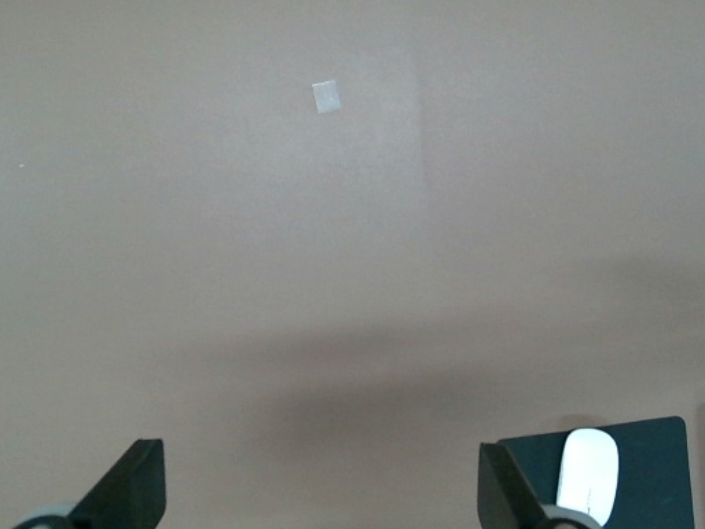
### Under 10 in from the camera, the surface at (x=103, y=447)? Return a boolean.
False

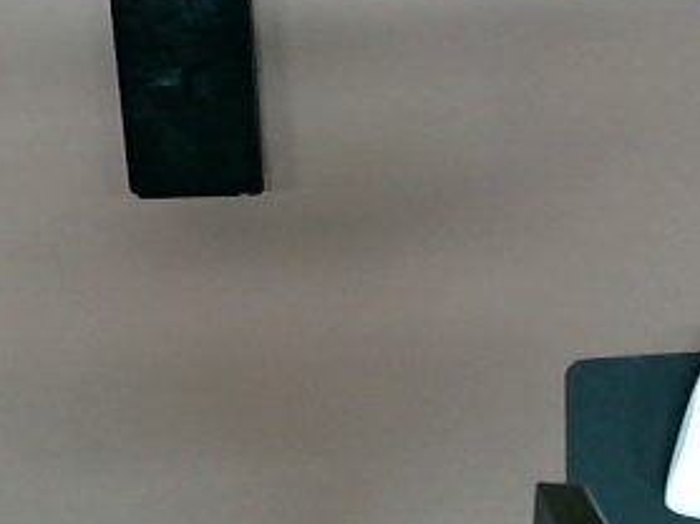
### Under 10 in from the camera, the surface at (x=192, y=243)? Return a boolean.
False

